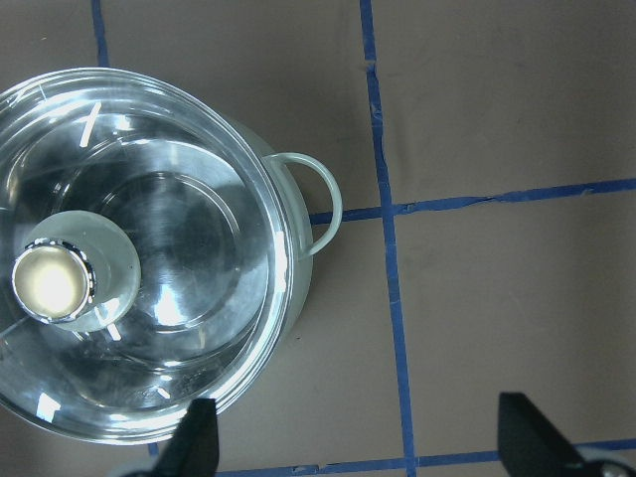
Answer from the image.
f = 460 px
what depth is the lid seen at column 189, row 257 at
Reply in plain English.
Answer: Somewhere near 392 mm.
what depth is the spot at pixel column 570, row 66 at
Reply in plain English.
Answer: Somewhere near 398 mm.
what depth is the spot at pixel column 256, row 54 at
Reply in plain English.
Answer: Somewhere near 411 mm.
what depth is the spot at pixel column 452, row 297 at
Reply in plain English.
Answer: Somewhere near 417 mm.
